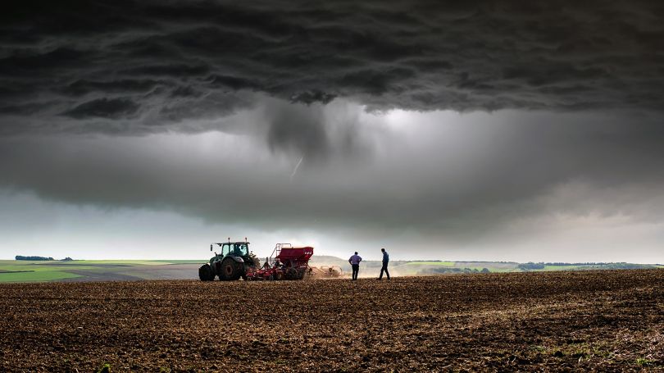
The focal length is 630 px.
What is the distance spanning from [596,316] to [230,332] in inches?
484

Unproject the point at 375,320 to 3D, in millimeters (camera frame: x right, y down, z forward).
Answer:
(1583, 4914, 23328)

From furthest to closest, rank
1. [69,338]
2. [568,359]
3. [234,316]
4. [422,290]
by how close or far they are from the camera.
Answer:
1. [422,290]
2. [234,316]
3. [69,338]
4. [568,359]

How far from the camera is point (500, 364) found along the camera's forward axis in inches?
602

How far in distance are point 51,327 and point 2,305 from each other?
10.1 meters

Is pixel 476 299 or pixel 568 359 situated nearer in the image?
pixel 568 359

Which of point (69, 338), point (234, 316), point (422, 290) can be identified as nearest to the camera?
point (69, 338)

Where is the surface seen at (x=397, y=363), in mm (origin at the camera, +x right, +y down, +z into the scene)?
(1658, 4448, 15938)

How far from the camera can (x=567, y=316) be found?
71.7ft

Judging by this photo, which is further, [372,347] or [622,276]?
[622,276]

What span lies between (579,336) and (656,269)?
29.1 m

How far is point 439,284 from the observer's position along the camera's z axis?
37000mm

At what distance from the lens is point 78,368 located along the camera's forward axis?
16500 mm

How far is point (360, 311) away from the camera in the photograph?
1009 inches

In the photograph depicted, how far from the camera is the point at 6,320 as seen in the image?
2553 centimetres

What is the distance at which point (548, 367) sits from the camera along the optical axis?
48.3ft

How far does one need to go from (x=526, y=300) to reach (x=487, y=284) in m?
8.10

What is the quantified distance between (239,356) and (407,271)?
164 feet

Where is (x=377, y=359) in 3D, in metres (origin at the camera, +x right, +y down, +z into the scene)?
(1.18, 4.49, 16.47)

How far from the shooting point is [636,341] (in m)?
16.7

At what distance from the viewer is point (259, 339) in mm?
19734

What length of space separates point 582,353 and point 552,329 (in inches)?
148

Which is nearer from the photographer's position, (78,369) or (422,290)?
(78,369)
